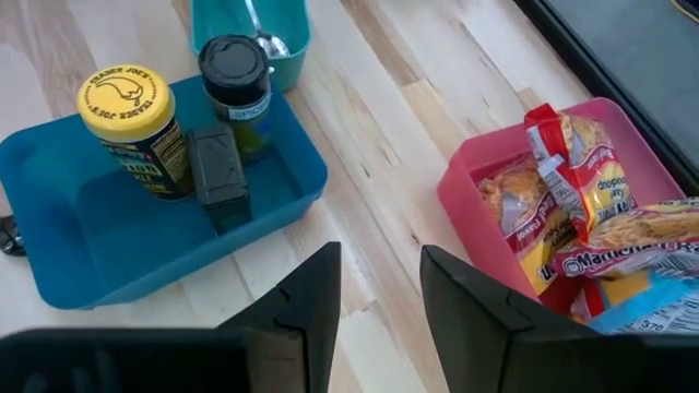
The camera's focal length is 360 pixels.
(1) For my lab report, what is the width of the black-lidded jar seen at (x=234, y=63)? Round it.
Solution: About 4 cm
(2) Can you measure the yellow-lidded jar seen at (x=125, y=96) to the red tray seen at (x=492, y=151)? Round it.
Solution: About 27 cm
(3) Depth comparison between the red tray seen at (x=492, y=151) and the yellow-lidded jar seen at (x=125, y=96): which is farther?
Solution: The red tray
